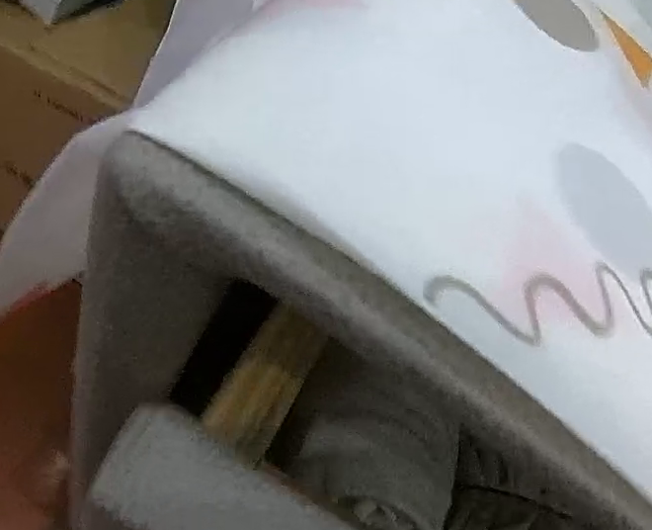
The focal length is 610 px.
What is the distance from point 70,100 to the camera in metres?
0.39

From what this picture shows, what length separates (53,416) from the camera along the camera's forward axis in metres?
0.48

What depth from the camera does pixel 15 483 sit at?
0.44 m

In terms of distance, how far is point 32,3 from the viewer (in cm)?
40.6

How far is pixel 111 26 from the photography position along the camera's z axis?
0.43m

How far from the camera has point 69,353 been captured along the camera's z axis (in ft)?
1.69

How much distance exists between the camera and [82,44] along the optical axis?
0.41 m
